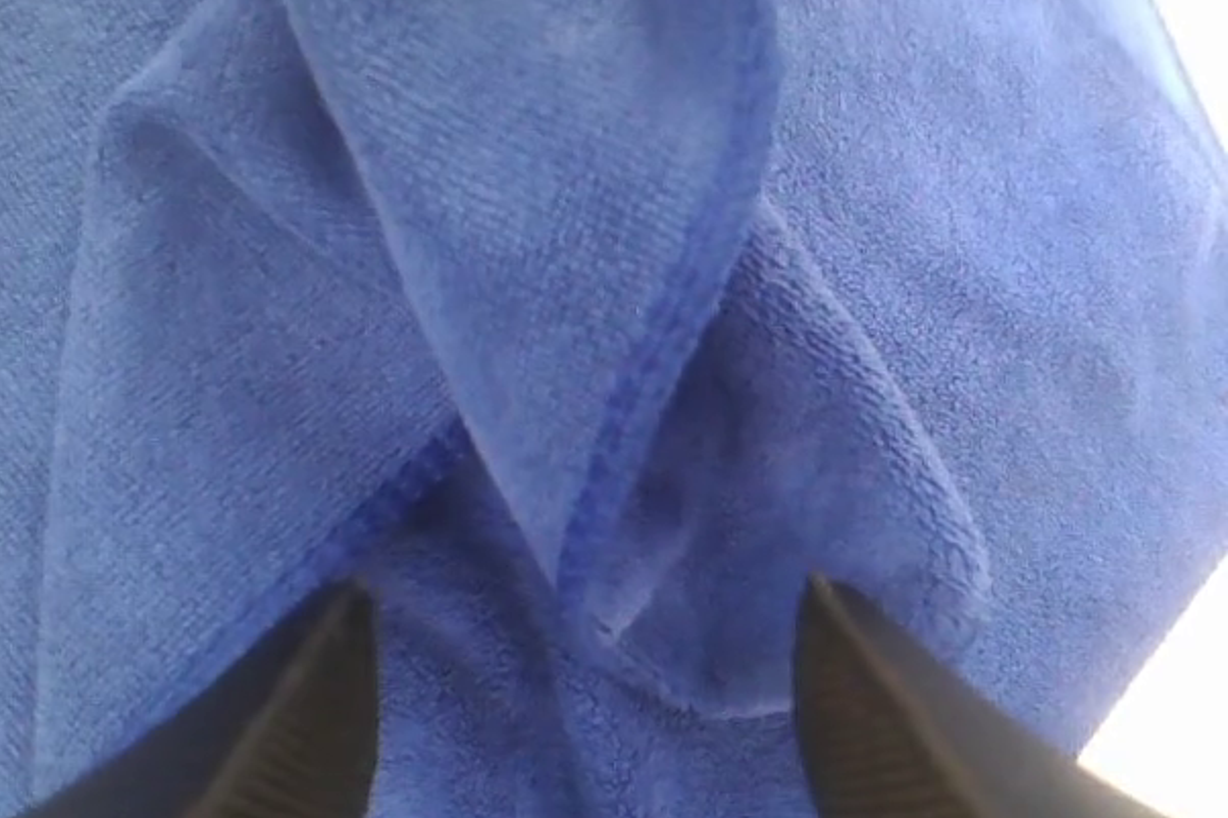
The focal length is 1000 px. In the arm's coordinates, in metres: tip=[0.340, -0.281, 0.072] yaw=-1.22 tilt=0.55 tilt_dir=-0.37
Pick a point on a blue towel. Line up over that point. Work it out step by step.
Blue towel: pixel (396, 335)
Going straight down, the gripper lands at: (494, 605)
Error right in the image: about -0.016 m
Error up in the image: about 0.041 m
Image right, in the arm's axes = (cos(yaw), sin(yaw)) = (cos(-1.22), sin(-1.22)) = (0.344, -0.939)
Image up, in the arm's axes = (-sin(yaw), cos(yaw)) = (0.939, 0.344)
Move = error right * image right + error up * image up = -0.016 * (0.344, -0.939) + 0.041 * (0.939, 0.344) = (0.033, 0.029) m
New position = tip + move = (0.340, -0.281) + (0.033, 0.029) = (0.373, -0.252) m
Length of the move = sqrt(0.033^2 + 0.029^2) = 0.044 m
Lined up already (within 0.02 m)? 0.044 >= 0.02, so no
